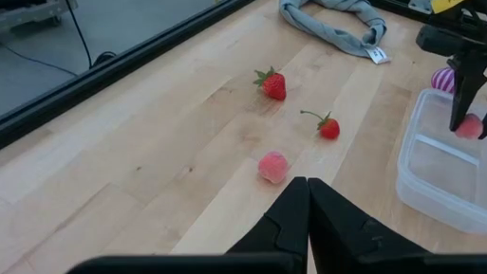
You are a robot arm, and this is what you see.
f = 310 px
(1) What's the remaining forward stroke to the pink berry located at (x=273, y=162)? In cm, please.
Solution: About 19.1 cm.
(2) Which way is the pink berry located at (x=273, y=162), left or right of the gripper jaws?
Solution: Left.
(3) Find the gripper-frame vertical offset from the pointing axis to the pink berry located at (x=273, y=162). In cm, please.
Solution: 7.3 cm down.
